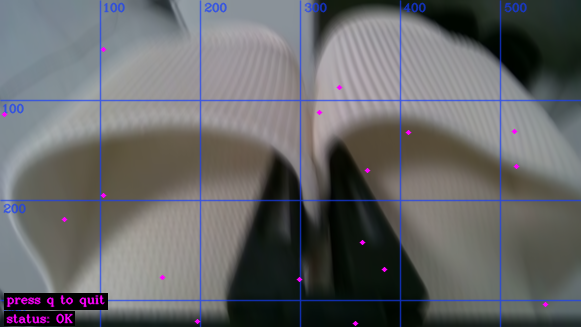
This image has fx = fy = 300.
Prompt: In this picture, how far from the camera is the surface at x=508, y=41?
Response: roughly 43 cm

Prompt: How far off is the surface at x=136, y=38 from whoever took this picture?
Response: roughly 116 cm

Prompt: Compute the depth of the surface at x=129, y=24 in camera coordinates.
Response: roughly 120 cm

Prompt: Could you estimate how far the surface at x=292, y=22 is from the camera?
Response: roughly 37 cm

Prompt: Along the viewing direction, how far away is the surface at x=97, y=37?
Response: roughly 120 cm

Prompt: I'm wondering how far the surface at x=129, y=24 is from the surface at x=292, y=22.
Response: roughly 112 cm

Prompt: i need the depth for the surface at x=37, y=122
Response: roughly 106 cm

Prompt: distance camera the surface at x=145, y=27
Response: roughly 118 cm

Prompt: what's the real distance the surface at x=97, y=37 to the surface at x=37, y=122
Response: roughly 40 cm

